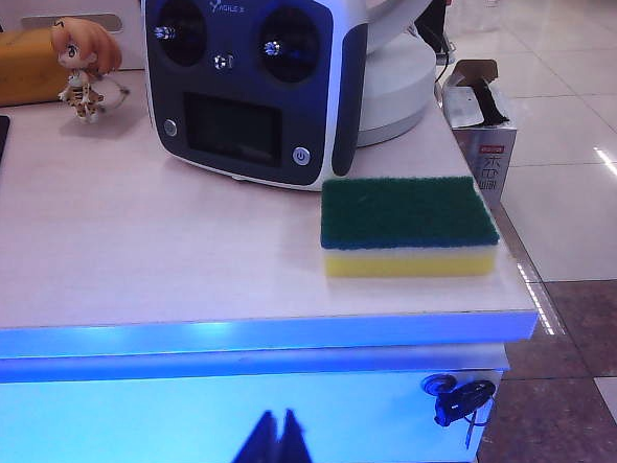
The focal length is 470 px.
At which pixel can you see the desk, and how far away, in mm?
[139,267], 314 mm

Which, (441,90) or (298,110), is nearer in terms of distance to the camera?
(298,110)

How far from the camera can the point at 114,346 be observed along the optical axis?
285 millimetres

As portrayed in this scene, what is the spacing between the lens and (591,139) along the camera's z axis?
177.7cm

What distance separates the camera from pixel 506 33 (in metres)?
2.743

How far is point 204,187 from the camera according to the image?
0.386 m

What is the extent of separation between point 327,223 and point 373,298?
5.4 cm

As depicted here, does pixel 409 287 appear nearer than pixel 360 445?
Yes

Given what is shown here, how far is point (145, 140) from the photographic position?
455 millimetres

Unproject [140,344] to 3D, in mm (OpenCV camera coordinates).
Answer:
(-99, 67, 284)

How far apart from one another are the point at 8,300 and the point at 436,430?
30.5 centimetres

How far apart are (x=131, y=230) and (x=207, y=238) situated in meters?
0.058

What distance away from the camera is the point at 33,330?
27.9 cm

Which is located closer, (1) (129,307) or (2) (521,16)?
(1) (129,307)

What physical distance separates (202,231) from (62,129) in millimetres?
246

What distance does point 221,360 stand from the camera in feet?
0.979

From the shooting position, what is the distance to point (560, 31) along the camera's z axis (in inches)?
107.61

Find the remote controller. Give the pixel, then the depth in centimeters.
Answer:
(255, 77), 32.9 centimeters

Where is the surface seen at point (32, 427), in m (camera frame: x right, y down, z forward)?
(-0.198, 0.142, 0.348)
